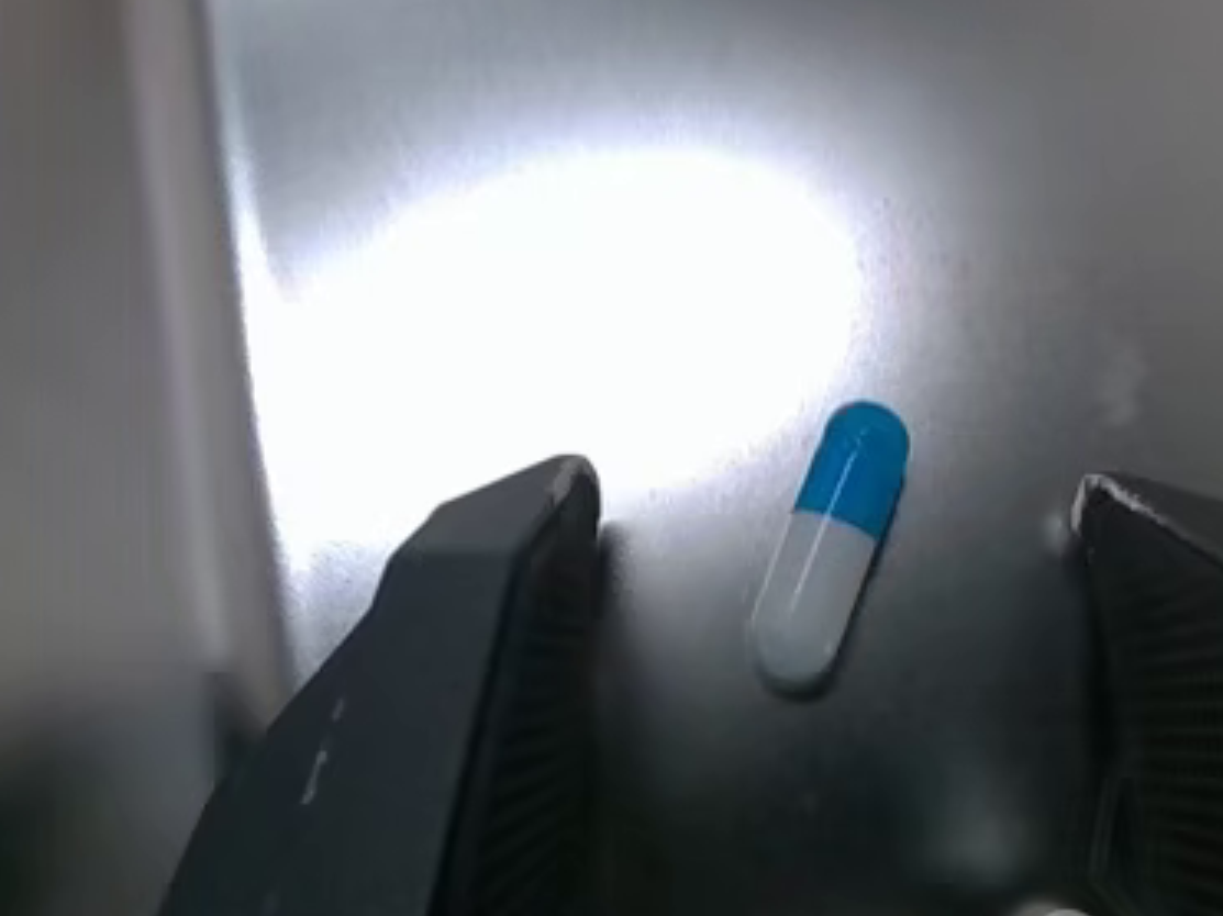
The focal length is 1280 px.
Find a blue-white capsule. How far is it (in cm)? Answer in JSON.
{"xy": [855, 476], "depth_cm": 10.7}
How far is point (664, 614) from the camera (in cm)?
10.7
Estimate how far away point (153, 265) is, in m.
0.11
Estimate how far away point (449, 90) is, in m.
0.12
